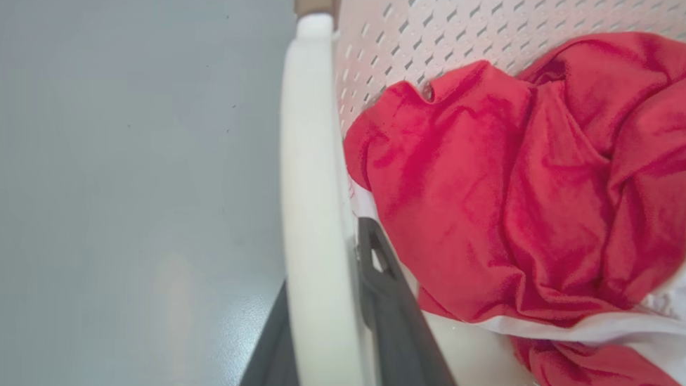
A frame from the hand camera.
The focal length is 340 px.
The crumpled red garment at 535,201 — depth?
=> Depth: 0.183 m.
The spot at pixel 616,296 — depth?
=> Depth: 0.166 m.
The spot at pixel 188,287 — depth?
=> Depth: 0.192 m.
